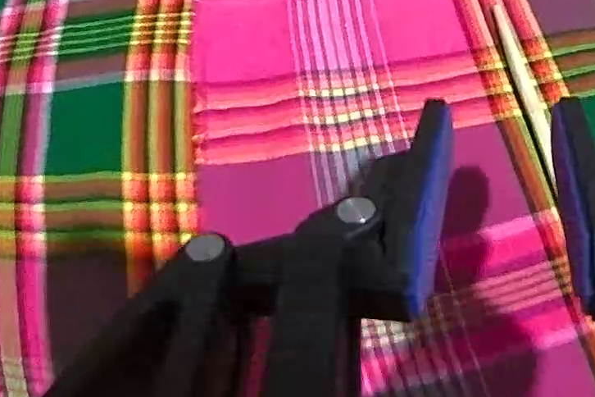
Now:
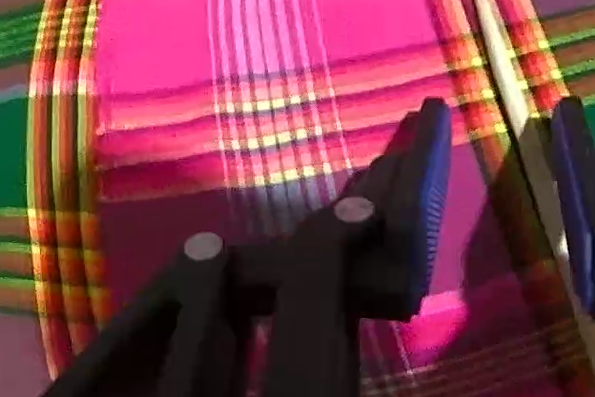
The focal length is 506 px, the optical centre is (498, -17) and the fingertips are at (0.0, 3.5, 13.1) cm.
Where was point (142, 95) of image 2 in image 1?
[233, 83]
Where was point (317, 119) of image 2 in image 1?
[381, 102]
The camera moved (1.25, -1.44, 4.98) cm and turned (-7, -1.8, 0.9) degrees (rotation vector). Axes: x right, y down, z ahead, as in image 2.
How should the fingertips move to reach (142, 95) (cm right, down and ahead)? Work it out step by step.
Same point in image 1: (233, 83)
Lens distortion: too large to triangulate
Depth by eye ≈ 11.1 cm
Right of the camera ≈ -9.8 cm
Down from the camera ≈ 3.1 cm
Offset = (right, down, depth) − fingertips = (-9.8, 3.1, 11.1) − (0.0, 3.5, 13.1) = (-9.8, -0.4, -2.0) cm
Between the fingers? no
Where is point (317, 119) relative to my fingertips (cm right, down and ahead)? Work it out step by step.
Same point in image 1: (381, 102)
Lens distortion: too large to triangulate
Depth by eye ≈ 12.1 cm
Right of the camera ≈ -4.7 cm
Down from the camera ≈ 3.5 cm
Offset = (right, down, depth) − fingertips = (-4.7, 3.5, 12.1) − (0.0, 3.5, 13.1) = (-4.7, 0.0, -1.0) cm
Between the fingers? maybe
